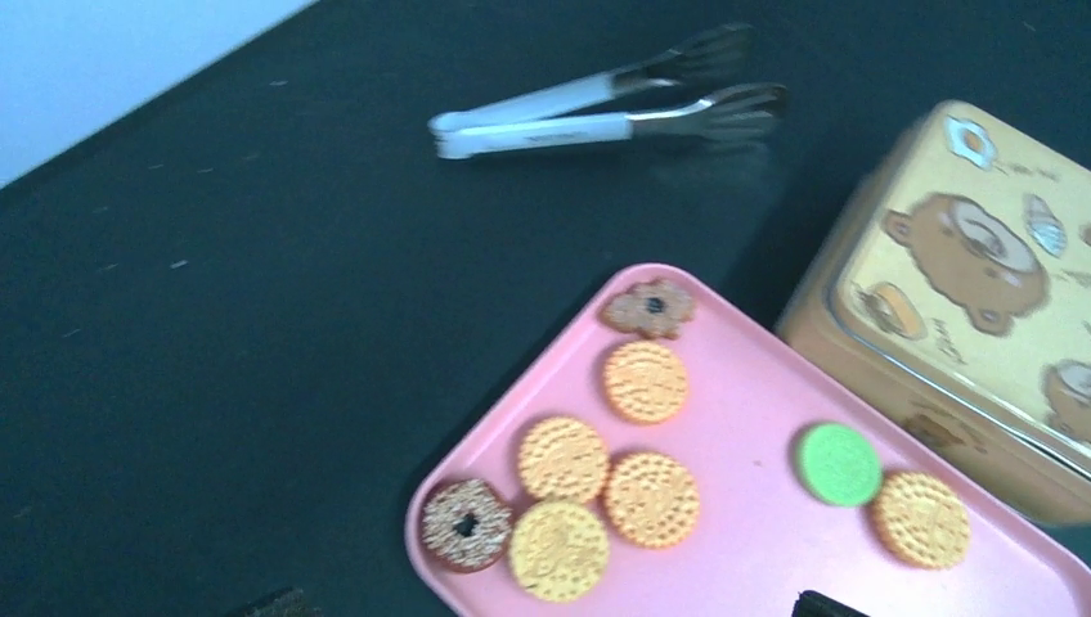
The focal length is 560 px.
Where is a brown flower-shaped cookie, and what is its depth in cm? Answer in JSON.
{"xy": [649, 311], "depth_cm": 32.5}
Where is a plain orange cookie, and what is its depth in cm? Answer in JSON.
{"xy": [646, 379], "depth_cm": 30.7}
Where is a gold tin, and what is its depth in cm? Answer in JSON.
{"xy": [937, 314], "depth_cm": 27.4}
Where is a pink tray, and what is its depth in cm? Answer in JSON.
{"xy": [775, 545], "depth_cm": 28.4}
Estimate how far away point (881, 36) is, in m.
0.459
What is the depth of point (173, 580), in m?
0.266
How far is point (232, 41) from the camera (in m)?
0.424
